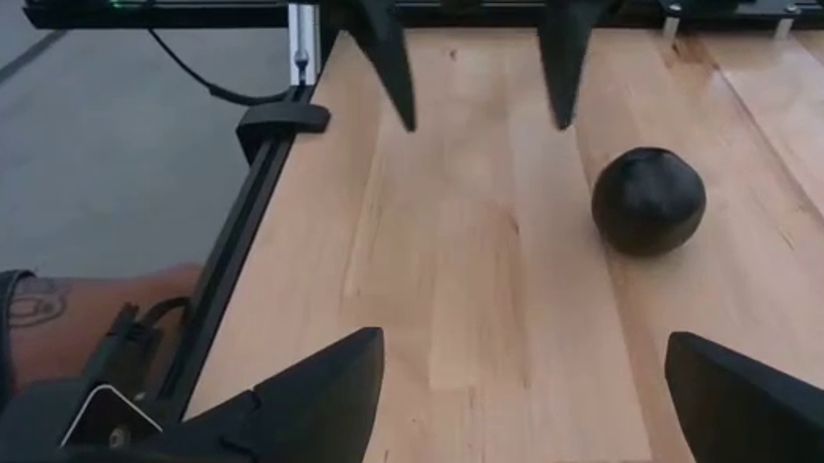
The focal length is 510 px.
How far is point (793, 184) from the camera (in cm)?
32.8
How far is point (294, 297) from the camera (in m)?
0.260
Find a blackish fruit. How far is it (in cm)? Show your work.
Pixel: (651, 187)
Endpoints: (608, 242), (686, 164)
Span in the image = √((686 - 608)² + (242 - 164)²) = 110 px
True span ≈ 5.6 cm
Depth = focal length × true span / span in the image = 510 × 5.6 / 110 = 26.0 cm
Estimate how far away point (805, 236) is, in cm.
29.6
